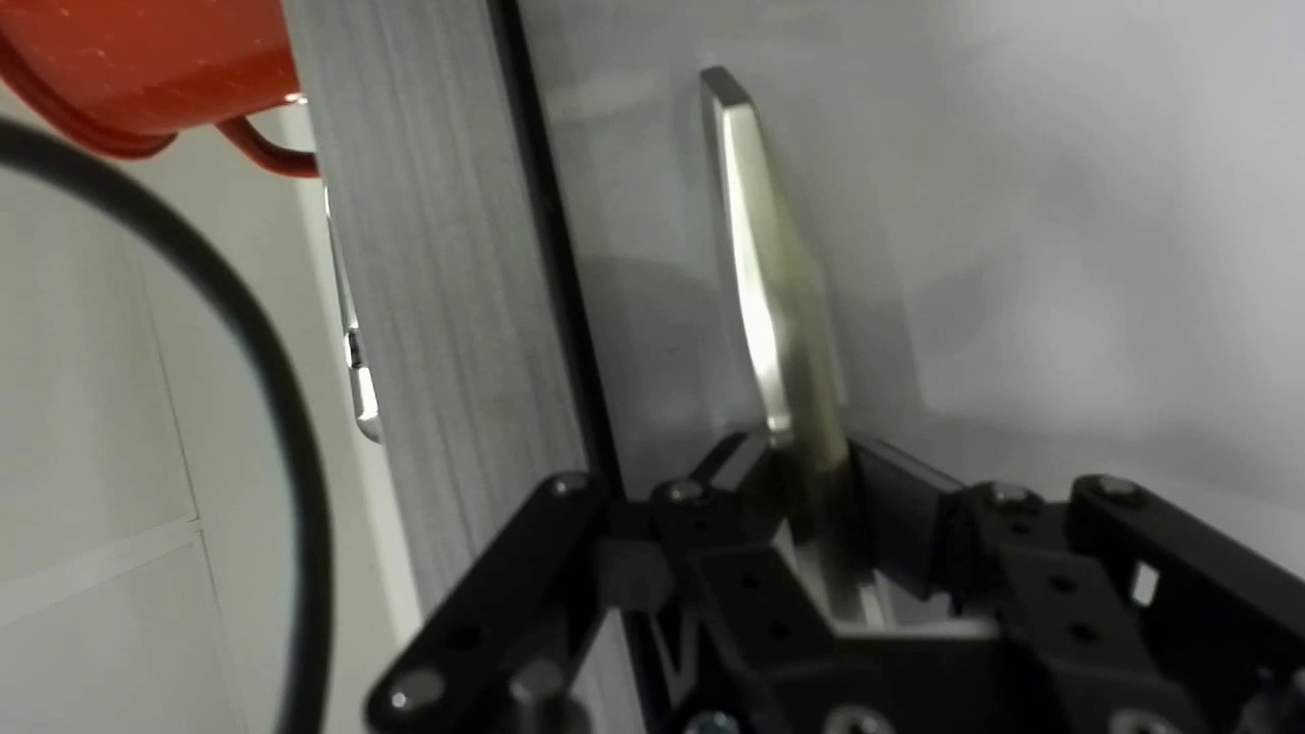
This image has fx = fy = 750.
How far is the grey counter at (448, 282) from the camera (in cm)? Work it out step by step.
Real size ~ 3.5 cm
Edge pixels: (357, 304), (540, 262)
Size in the image = sqrt((540 - 357)**2 + (304 - 262)**2) = 188 px
Distance = focal length * real size / size in the image = 750 * 3.5 / 188 = 14.0 cm
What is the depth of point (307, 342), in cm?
81.3
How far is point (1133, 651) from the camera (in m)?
0.081
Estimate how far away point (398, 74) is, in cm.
14.0
